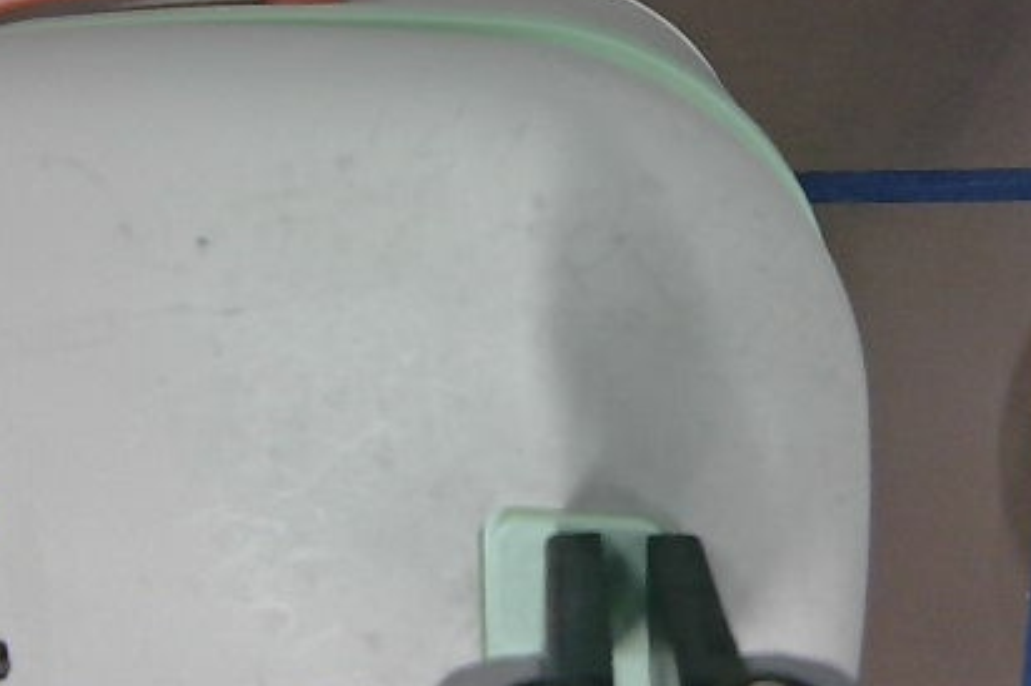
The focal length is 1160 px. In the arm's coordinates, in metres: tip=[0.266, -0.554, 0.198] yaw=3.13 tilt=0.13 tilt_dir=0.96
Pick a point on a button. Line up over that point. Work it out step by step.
Button: at (521, 549)
Spot straight below the gripper: (628, 246)
Offset right in the image ≈ -0.015 m
Offset up in the image ≈ 0.007 m (measured parallel to the ground, though from here the point appears below the landing spot)
Image right, in the arm's axes = (cos(yaw), sin(yaw)) = (cos(3.13), sin(3.13)) = (-1.000, 0.012)
Image up, in the arm's axes = (-sin(yaw), cos(yaw)) = (-0.012, -1.000)
Move = offset right * image right + offset up * image up = -0.015 * (-1.000, 0.012) + 0.007 * (-0.012, -1.000) = (0.015, -0.007) m
Target = tip + move = (0.266, -0.554) + (0.015, -0.007) = (0.281, -0.561) m
Length of the move = sqrt(0.015^2 + (-0.007)^2) = 0.017 m
Lined up before the move (within 0.02 m)? 0.017 < 0.02, so yes
